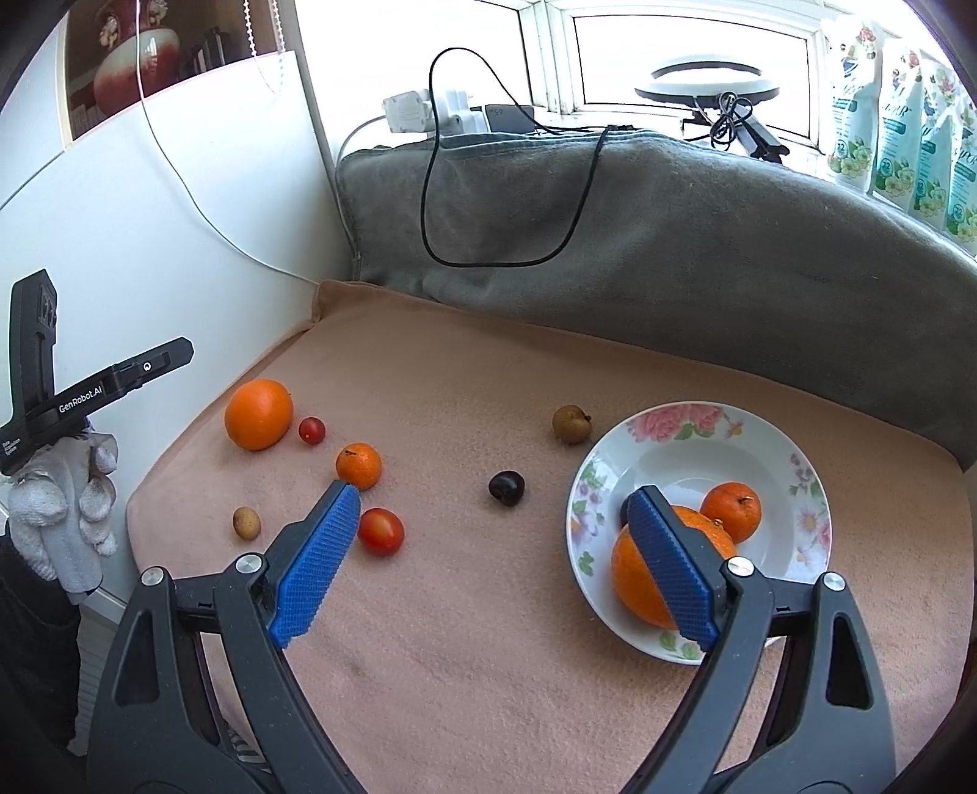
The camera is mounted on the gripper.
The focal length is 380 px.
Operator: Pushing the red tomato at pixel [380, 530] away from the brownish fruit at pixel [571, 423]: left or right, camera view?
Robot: Left.
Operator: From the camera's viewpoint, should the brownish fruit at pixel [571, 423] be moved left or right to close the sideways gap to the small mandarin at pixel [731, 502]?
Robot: Right.
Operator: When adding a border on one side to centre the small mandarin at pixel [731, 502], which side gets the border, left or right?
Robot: Right.
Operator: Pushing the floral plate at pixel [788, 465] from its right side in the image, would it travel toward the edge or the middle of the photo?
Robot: The middle.
